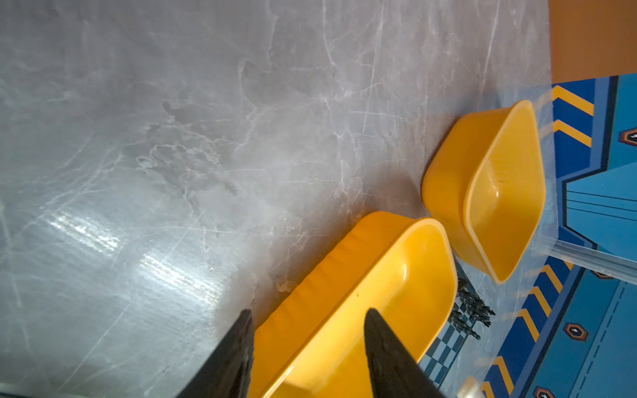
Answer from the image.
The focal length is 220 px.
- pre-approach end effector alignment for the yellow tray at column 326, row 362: right by 2.1 cm / down by 20.8 cm
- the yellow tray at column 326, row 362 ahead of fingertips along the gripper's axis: 9.8 cm
